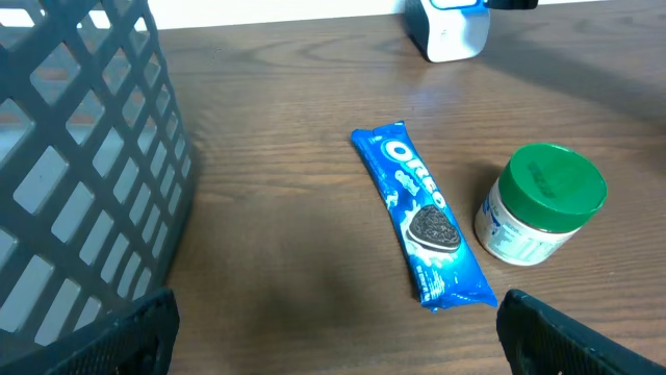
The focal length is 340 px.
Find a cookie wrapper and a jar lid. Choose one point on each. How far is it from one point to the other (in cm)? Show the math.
Cookie wrapper: pixel (447, 274), depth ≈ 25.5 cm
Jar lid: pixel (554, 191), depth ≈ 23.1 cm
Difference in the image plane ≈ 9.1 cm
Depth difference = 25.5 - 23.1 = 2.4 cm
Distance = √(difference in the image plane² + depth difference²) = √(9.1² + 2.4²) = 9.4 cm
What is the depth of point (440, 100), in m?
0.420
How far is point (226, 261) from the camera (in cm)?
28.5
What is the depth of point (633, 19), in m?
0.558
